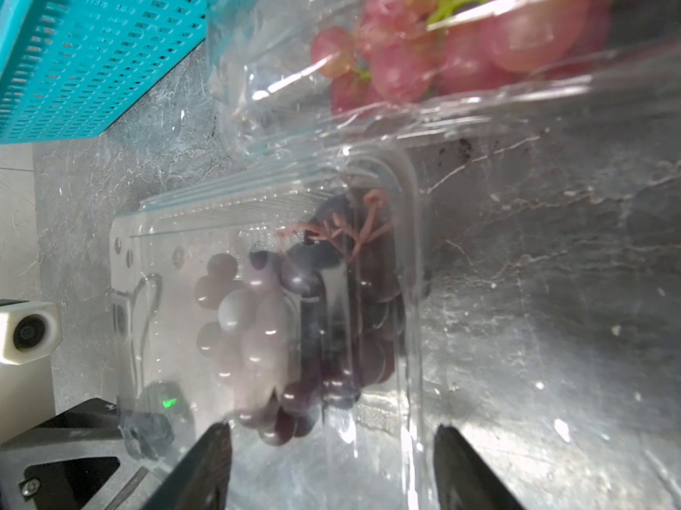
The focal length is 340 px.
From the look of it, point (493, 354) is 5.4 inches from the camera.
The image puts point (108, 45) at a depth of 7.8 inches.
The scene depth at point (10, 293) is 23.0 inches.
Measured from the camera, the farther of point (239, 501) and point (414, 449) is point (414, 449).
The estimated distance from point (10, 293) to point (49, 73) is 22.4 inches.
